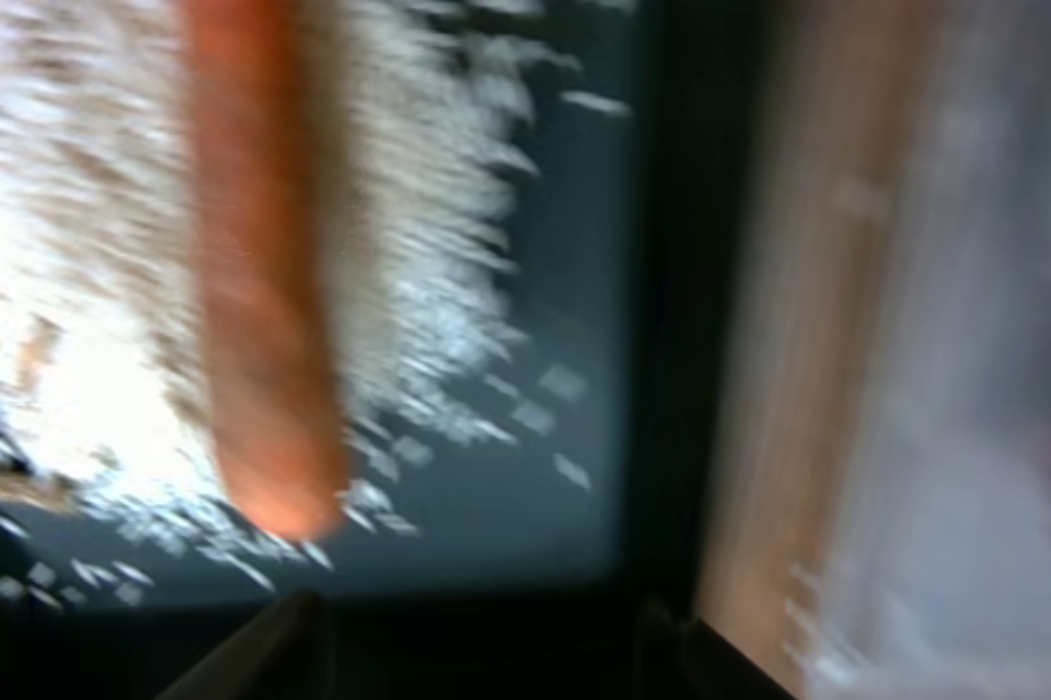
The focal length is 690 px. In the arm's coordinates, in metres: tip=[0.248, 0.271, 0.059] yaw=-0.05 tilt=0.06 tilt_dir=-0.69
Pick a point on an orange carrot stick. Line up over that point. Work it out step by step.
Orange carrot stick: at (265, 274)
Going straight down, the gripper lands at: (468, 395)
Gap right in the picture: about -0.034 m
Gap up in the picture: about 0.036 m
Picture right, in the arm's axes = (cos(yaw), sin(yaw)) = (cos(-0.05), sin(-0.05)) = (0.999, -0.050)
Picture up, in the arm's axes = (-sin(yaw), cos(yaw)) = (0.050, 0.999)
Move = gap right * picture right + gap up * picture up = -0.034 * (0.999, -0.050) + 0.036 * (0.050, 0.999) = (-0.032, 0.038) m
New position = tip + move = (0.248, 0.271) + (-0.032, 0.038) = (0.216, 0.309) m
Distance to move = sqrt((-0.032)^2 + 0.038^2) = 0.050 m
Lined up to begin with (within 0.02 m)? 0.050 >= 0.02, so no
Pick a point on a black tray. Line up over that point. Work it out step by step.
Black tray: at (621, 400)
Going straight down, the gripper lands at: (468, 395)
Gap right in the picture: about 0.034 m
Gap up in the picture: about -0.001 m
Picture right, in the arm's axes = (cos(yaw), sin(yaw)) = (cos(-0.05), sin(-0.05)) = (0.999, -0.050)
Picture up, in the arm's axes = (-sin(yaw), cos(yaw)) = (0.050, 0.999)
Move = gap right * picture right + gap up * picture up = 0.034 * (0.999, -0.050) + (-0.001) * (0.050, 0.999) = (0.034, -0.003) m
New position = tip + move = (0.248, 0.271) + (0.034, -0.003) = (0.282, 0.268) m
Distance to move = sqrt(0.034^2 + (-0.003)^2) = 0.034 m
Lined up to begin with (within 0.02 m)? 0.034 >= 0.02, so no
